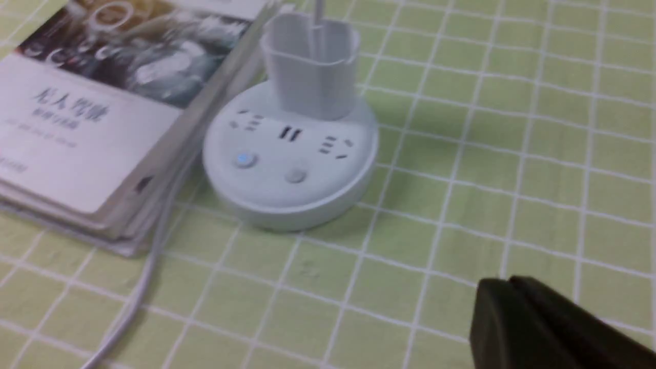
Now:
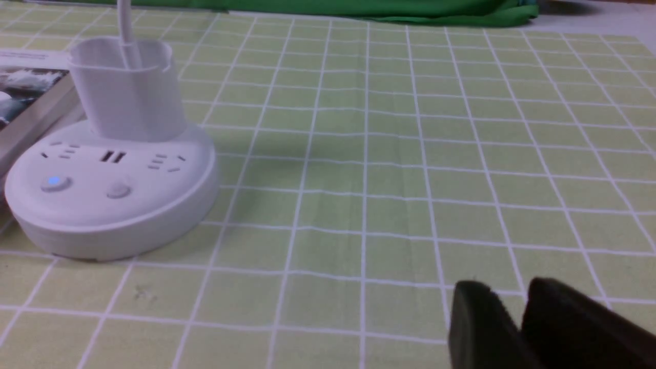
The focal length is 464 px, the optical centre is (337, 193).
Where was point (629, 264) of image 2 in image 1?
out of view
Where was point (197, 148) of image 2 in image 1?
[363, 131]
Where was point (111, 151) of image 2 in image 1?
[289, 127]
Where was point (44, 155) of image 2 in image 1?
[233, 124]
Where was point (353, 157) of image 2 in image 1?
[512, 144]
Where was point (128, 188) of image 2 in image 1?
[303, 174]
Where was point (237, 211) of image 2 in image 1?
[390, 195]
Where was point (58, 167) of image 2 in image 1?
[246, 141]
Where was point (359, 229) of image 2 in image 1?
[504, 236]
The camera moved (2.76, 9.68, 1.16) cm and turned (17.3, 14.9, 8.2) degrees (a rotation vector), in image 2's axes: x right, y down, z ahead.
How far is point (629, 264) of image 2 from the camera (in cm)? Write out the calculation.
Same point in image 1: out of view, so can't triangulate
Depth ~ 30.6 cm
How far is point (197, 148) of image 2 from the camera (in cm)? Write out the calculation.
Same point in image 1: (363, 131)
Lens distortion: small
Without the rotation = (363, 131) rotated by (-17.3, -14.9, -8.2) degrees = (241, 279)
Disparity in y = 279 - 148 = 131 px
Pixels from centre = 279 - 193 = 86 px
Depth = (focal length * move down - pixels from centre * move ahead) / disparity = (464 * 9.68 - 86 * 1.16) / 131 = (4491.52 - 99.76) / 131 = 4391.76 / 131 = 33.5 cm
